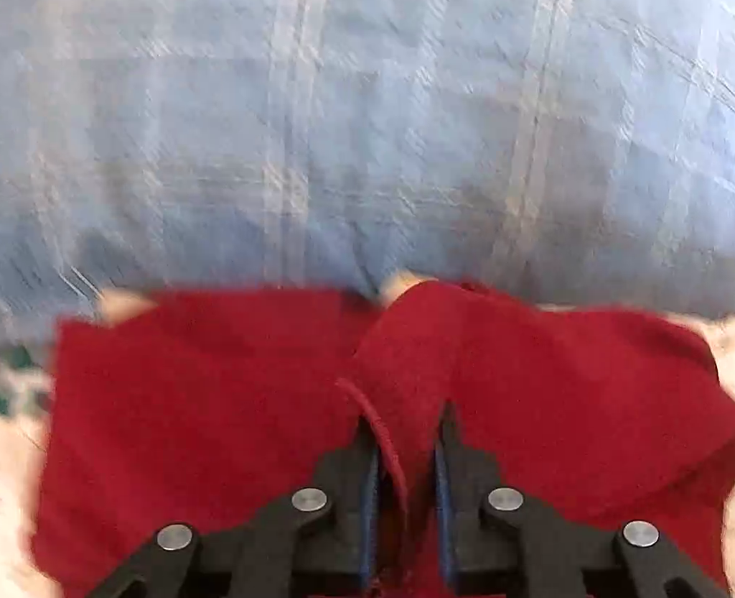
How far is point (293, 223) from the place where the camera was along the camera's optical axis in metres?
0.254

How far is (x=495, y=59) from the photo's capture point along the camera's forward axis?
0.234 meters

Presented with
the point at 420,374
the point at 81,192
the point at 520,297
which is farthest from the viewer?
the point at 520,297

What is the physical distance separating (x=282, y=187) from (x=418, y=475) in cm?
19.0

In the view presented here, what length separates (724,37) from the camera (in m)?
0.228

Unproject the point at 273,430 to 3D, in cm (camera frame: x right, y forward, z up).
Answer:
(-4.6, 20.3, -6.2)

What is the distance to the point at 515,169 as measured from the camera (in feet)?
0.875

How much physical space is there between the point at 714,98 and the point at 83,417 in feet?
1.614

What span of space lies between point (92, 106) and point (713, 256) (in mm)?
512

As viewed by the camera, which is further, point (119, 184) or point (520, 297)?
point (520, 297)

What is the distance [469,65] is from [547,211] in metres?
0.115

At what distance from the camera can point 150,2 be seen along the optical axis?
182mm

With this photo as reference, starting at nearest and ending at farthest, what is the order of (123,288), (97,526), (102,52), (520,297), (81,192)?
1. (97,526)
2. (102,52)
3. (81,192)
4. (123,288)
5. (520,297)

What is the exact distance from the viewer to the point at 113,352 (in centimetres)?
21.3

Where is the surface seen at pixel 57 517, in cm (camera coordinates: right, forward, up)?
(-14.4, 14.7, -9.8)

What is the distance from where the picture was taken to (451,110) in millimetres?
244

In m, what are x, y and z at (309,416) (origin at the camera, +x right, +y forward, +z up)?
(-0.029, 0.211, -0.057)

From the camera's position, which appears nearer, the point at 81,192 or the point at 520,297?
the point at 81,192

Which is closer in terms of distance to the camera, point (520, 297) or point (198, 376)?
point (198, 376)

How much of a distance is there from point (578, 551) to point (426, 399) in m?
0.058

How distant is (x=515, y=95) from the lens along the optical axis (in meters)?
0.246

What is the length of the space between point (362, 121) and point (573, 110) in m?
0.144

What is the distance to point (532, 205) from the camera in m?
0.281
